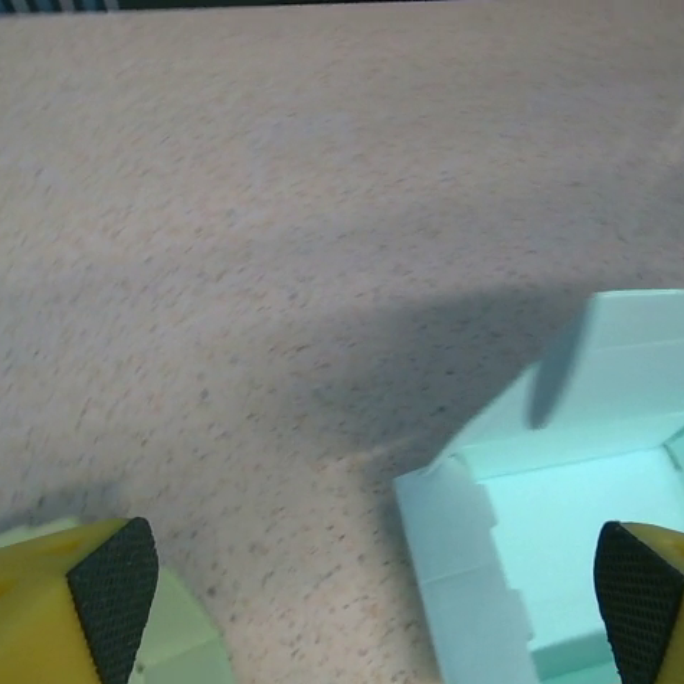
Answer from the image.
Q: Depth reading at the paper box located at 608,431 (mm)?
A: 286 millimeters
Q: Sideways, where's the paper box located at 608,431 compared to the fingertips (mm)?
A: Right 119 millimeters
